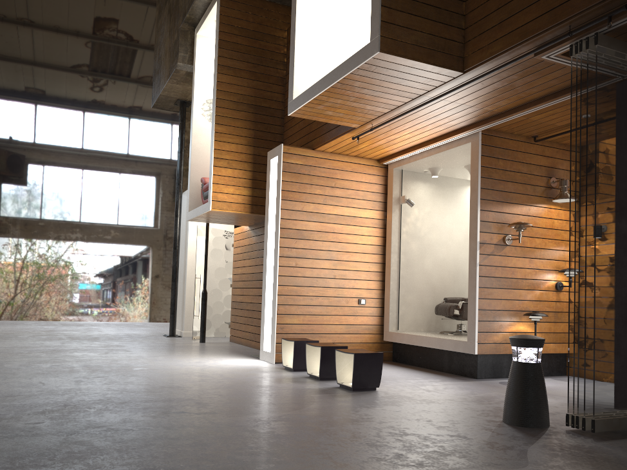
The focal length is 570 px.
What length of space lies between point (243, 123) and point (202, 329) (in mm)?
4026

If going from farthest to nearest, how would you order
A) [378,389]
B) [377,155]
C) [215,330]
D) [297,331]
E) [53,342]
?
[215,330], [53,342], [377,155], [297,331], [378,389]

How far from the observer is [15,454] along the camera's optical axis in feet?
10.2

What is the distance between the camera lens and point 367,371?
18.8 feet

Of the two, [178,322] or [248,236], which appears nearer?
[248,236]

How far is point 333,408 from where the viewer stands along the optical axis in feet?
15.6

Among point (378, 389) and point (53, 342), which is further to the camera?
point (53, 342)

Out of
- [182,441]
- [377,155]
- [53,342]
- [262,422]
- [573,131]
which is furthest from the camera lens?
[53,342]

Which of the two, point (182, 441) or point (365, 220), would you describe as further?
point (365, 220)

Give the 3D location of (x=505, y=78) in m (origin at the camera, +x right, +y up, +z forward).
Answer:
(1.82, 1.48, 5.49)

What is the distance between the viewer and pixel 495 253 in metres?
6.98

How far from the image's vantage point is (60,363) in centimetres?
706

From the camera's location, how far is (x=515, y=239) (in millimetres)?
6941

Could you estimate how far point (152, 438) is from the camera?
358cm

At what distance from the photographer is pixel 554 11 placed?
14.7ft

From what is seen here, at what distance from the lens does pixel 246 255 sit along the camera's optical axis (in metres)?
10.7

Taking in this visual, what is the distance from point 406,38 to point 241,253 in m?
6.63

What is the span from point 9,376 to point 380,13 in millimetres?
5112

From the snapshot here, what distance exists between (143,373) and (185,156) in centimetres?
752

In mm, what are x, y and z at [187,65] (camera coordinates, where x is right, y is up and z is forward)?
(-2328, 3116, 10722)

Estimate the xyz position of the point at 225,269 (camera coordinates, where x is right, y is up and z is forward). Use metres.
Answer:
(-1.90, -0.75, 12.30)

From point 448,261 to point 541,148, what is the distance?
232 centimetres

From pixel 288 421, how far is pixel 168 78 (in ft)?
28.9
